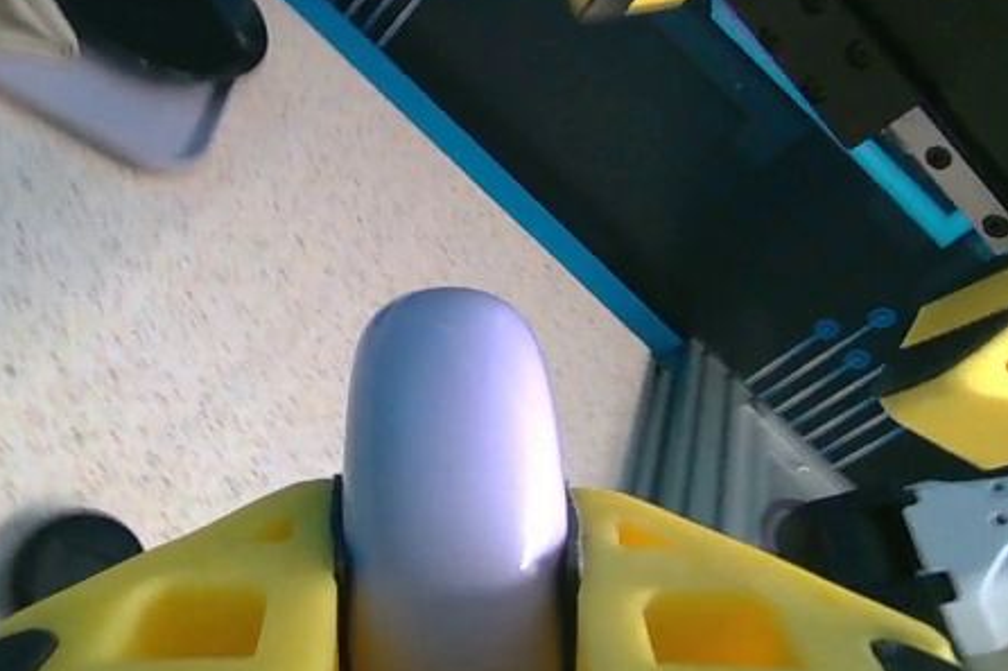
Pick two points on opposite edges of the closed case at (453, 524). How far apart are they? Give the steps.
Actual size ≈ 2.0 cm
Edges: (342, 524), (572, 524)
Apparent size = 572 - 342 = 230 px
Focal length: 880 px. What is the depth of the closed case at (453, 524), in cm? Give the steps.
Distance from the camera = focal length × actual size / apparent size = 880 × 2.0 / 230 = 7.7 cm
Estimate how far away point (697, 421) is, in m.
0.668
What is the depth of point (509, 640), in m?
0.069
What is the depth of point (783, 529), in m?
0.444
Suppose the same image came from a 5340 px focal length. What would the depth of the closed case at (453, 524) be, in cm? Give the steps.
Distance from the camera = focal length × actual size / apparent size = 5340 × 2.0 / 230 = 46.4 cm
